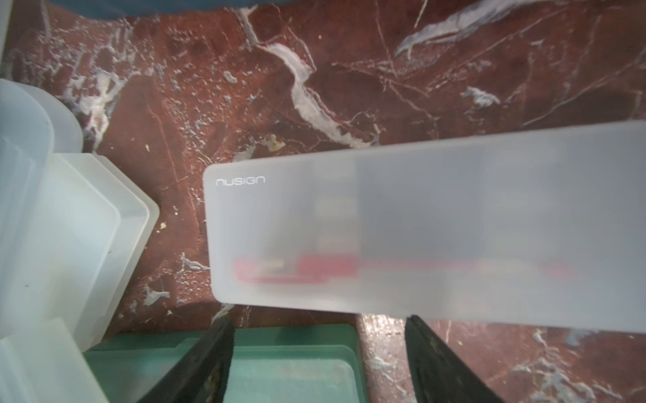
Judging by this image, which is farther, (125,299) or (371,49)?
(125,299)

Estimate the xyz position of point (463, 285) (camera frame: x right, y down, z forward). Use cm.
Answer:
(6.3, 3.5, 9.8)

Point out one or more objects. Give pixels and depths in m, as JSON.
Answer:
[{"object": "separate white case", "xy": [419, 227], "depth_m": 0.101}]

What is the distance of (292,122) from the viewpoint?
13.0 centimetres

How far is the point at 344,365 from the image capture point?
0.109 meters

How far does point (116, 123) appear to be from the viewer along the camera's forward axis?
160 mm

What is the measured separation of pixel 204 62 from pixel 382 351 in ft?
0.631

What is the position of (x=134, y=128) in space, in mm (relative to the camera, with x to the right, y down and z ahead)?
(-127, -45, 157)

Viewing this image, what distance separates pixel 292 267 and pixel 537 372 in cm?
12.9

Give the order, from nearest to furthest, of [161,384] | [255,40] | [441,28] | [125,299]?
1. [161,384]
2. [441,28]
3. [255,40]
4. [125,299]

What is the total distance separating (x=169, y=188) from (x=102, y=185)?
3.5 centimetres

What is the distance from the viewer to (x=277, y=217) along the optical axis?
0.113 meters

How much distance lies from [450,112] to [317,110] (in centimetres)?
6.7

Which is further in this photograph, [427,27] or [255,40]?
[255,40]

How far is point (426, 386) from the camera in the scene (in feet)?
0.265

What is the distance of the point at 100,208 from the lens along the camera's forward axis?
0.137m

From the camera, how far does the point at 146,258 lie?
0.539 feet

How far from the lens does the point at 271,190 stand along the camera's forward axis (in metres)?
0.111
